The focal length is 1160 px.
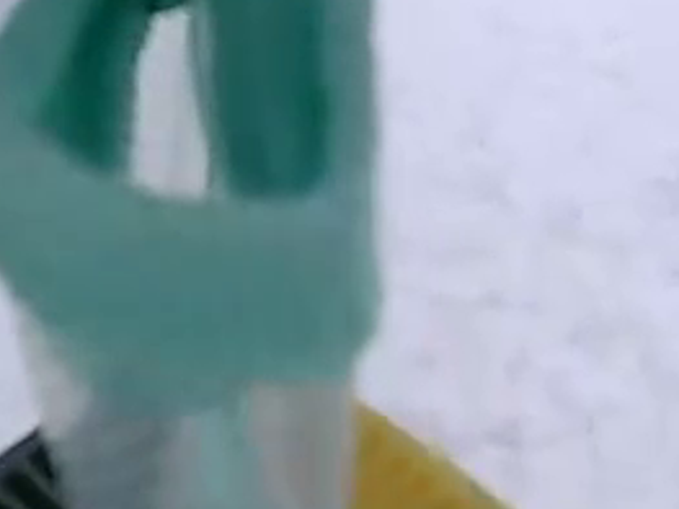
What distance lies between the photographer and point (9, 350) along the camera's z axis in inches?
13.90

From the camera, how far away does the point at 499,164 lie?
1.229ft

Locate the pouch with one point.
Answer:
(189, 298)

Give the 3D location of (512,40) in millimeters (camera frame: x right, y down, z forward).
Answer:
(62, -77, 419)

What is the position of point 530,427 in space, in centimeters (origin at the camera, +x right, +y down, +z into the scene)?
(4.8, 4.3, 30.3)

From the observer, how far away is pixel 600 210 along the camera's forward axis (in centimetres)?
35.2

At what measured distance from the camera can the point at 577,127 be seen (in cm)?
37.9

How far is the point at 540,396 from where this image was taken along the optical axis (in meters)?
0.309

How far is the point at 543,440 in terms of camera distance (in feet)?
0.983

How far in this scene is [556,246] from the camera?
0.345 meters

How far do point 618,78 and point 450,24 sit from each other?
0.230ft

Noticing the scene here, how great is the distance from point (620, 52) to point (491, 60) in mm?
44

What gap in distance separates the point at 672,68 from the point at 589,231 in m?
0.080

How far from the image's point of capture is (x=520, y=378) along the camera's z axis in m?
0.314

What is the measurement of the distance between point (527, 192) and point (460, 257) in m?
0.033
